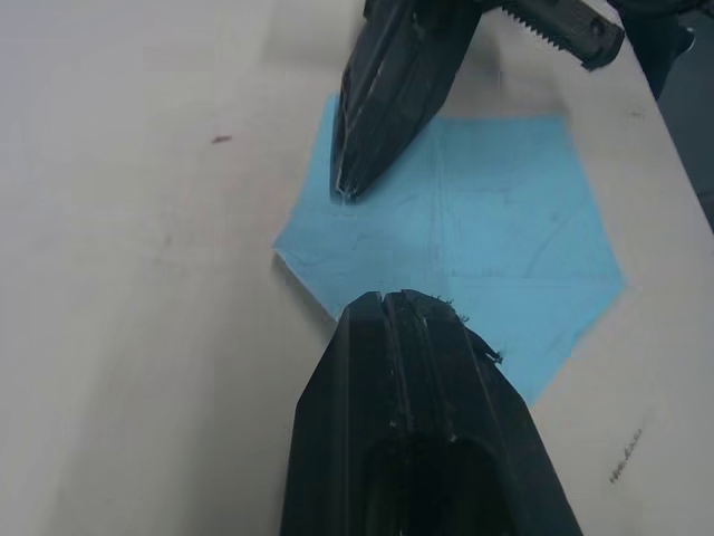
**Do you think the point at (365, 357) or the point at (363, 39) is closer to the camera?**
That would be the point at (365, 357).

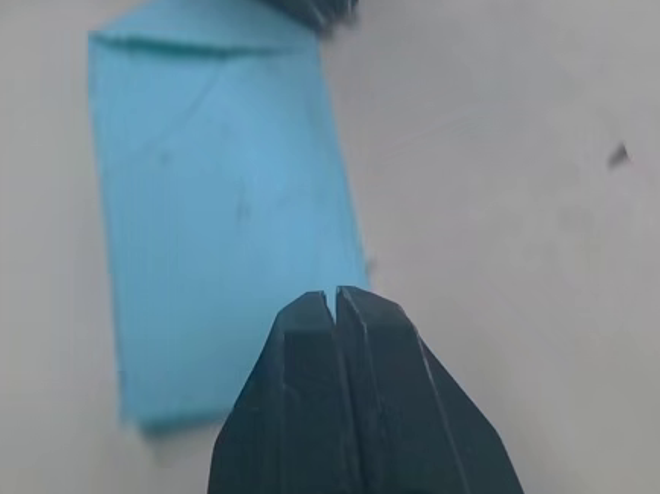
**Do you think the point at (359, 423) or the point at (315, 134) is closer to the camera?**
That would be the point at (359, 423).

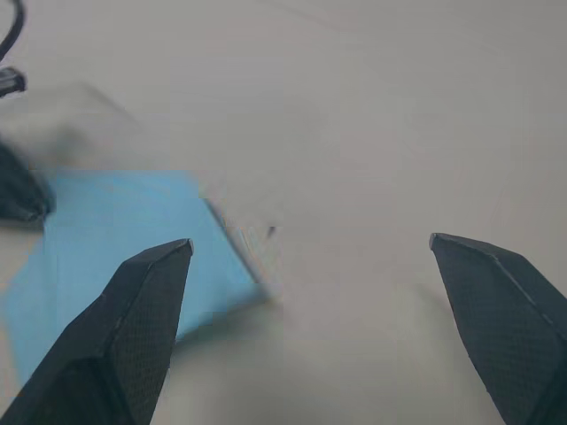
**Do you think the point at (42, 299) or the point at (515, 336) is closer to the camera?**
That would be the point at (515, 336).

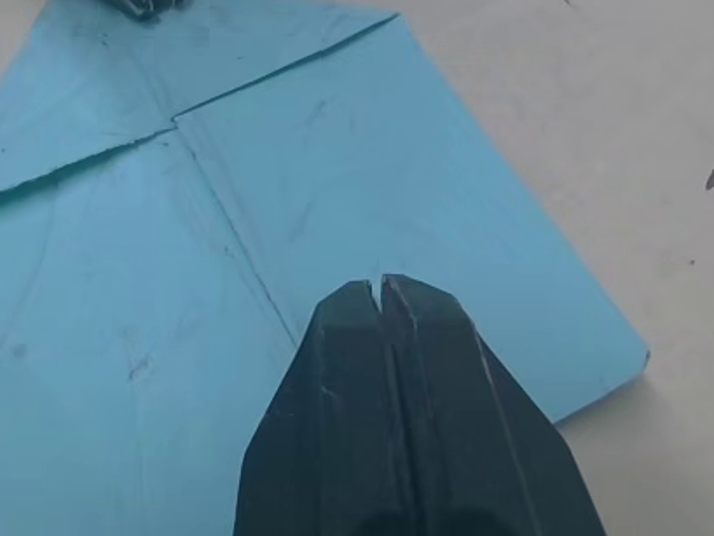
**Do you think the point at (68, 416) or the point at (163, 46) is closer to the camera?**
That would be the point at (68, 416).

